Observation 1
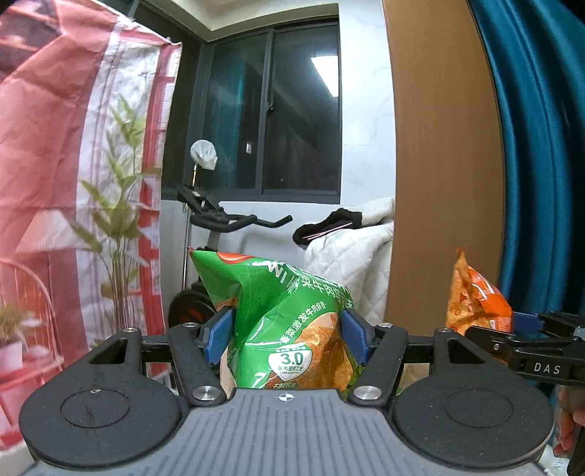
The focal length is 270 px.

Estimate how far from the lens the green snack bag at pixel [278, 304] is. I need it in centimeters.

About 12.9 centimeters

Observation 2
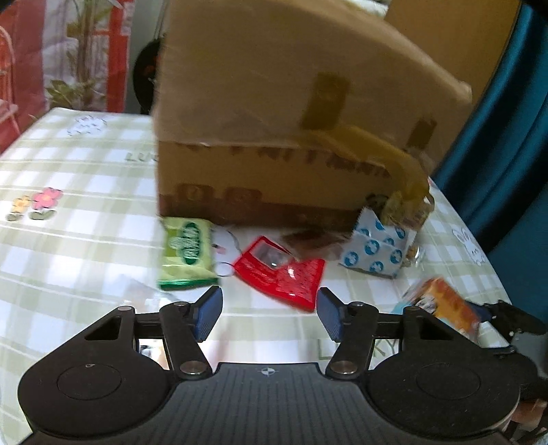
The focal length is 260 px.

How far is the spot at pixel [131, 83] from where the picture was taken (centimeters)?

About 114.0 centimeters

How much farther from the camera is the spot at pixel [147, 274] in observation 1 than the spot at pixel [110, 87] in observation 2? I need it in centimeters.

24.4 centimeters

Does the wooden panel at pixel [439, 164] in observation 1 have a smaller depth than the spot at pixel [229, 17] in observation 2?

No

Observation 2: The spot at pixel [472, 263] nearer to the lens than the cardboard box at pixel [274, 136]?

No

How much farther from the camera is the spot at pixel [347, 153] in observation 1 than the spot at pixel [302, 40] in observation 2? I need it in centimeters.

126.6 centimeters

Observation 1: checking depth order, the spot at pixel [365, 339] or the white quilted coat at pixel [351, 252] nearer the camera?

The spot at pixel [365, 339]

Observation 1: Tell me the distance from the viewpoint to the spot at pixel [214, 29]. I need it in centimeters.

About 163.2 centimeters

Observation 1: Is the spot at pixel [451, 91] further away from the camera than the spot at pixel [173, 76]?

No

